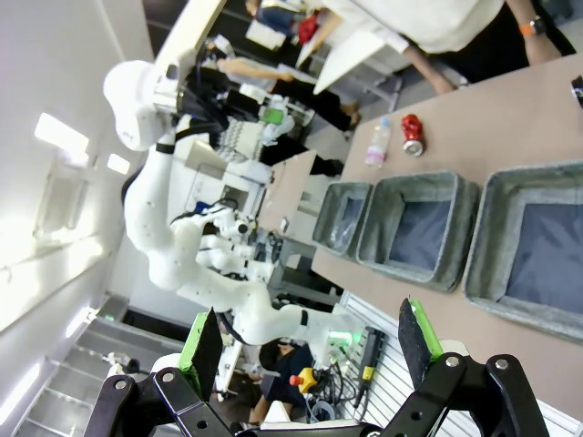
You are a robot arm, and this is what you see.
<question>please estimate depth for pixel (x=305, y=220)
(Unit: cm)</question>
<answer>That's 203.7 cm.</answer>
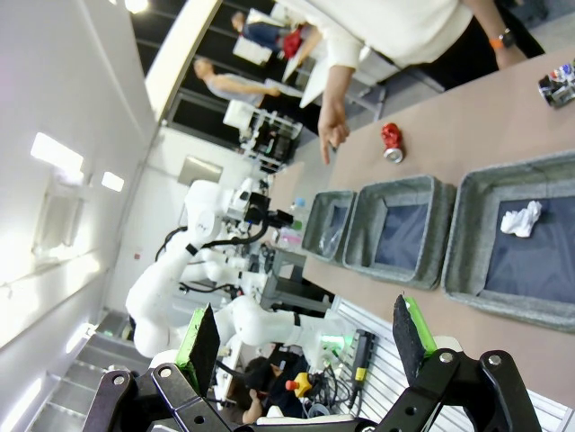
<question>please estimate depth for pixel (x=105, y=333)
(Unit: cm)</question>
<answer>That's 434.1 cm.</answer>
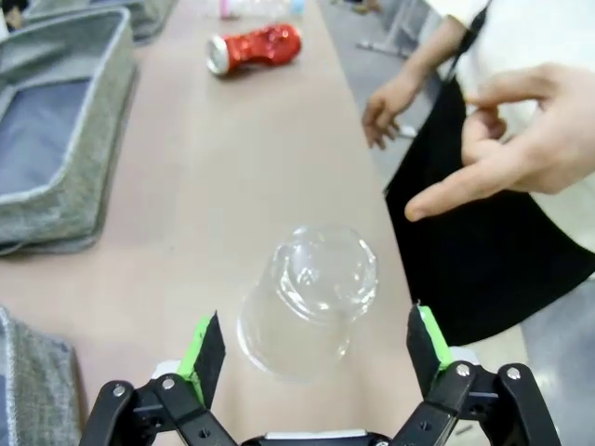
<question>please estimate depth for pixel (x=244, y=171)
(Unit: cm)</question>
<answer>That's 33.1 cm.</answer>
